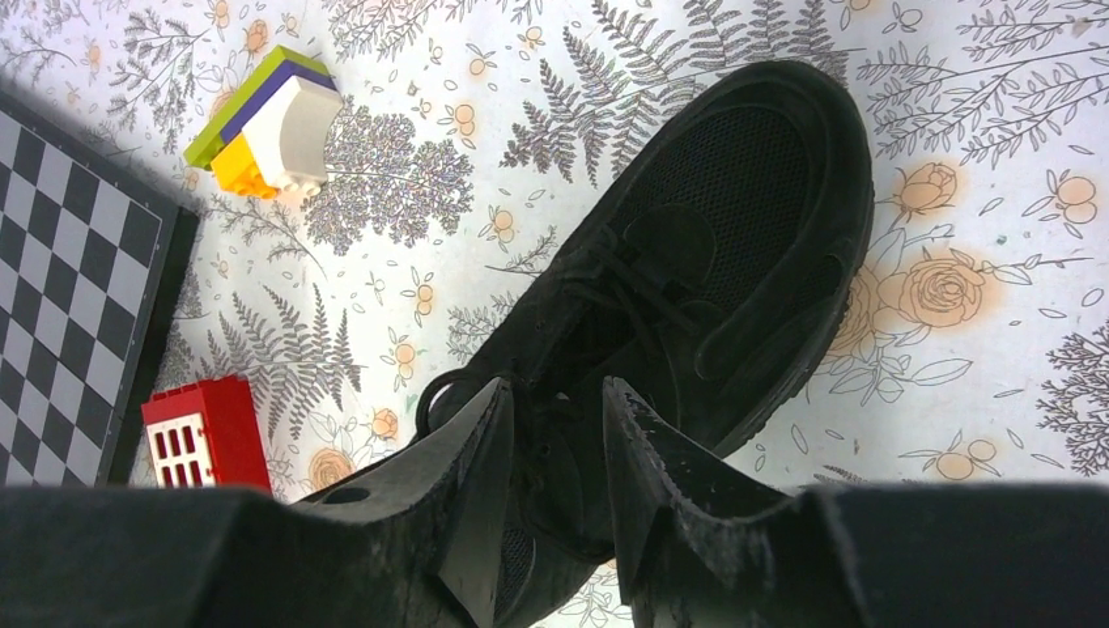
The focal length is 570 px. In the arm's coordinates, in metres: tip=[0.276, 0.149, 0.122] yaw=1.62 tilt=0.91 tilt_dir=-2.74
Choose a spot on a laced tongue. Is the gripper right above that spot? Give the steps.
Laced tongue: at (629, 308)
Spot straight below the gripper: (602, 373)
Offset right in the image ≈ 0.008 m
Offset up in the image ≈ 0.021 m
Image right, in the arm's axes = (cos(yaw), sin(yaw)) = (cos(1.62), sin(1.62)) = (-0.049, 0.999)
Image up, in the arm's axes = (-sin(yaw), cos(yaw)) = (-0.999, -0.049)
Move = offset right * image right + offset up * image up = 0.008 * (-0.049, 0.999) + 0.021 * (-0.999, -0.049) = (-0.021, 0.007) m
Target = tip + move = (0.276, 0.149) + (-0.021, 0.007) = (0.255, 0.156) m
Distance to move = sqrt((-0.021)^2 + 0.007^2) = 0.022 m
Lined up (within 0.02 m)? 0.022 >= 0.02, so no
